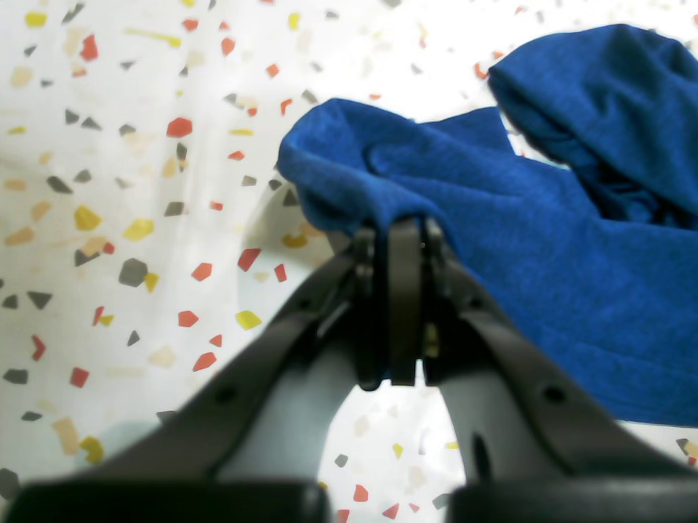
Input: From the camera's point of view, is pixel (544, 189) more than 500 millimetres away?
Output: No.
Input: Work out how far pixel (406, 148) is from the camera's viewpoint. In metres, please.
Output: 0.197 metres.
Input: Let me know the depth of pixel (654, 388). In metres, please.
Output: 0.204 metres.
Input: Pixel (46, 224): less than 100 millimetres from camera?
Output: No.
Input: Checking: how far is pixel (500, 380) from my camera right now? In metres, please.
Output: 0.065 metres.
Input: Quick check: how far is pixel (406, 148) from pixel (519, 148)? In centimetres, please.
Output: 9.3 centimetres.
